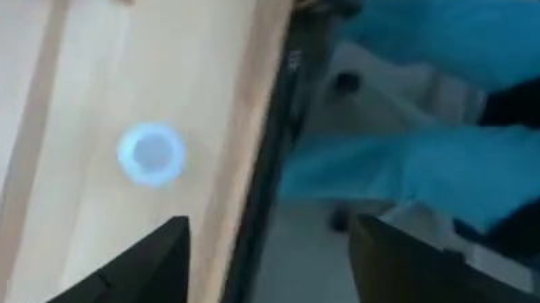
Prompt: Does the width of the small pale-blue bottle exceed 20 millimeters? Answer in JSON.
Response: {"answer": true}

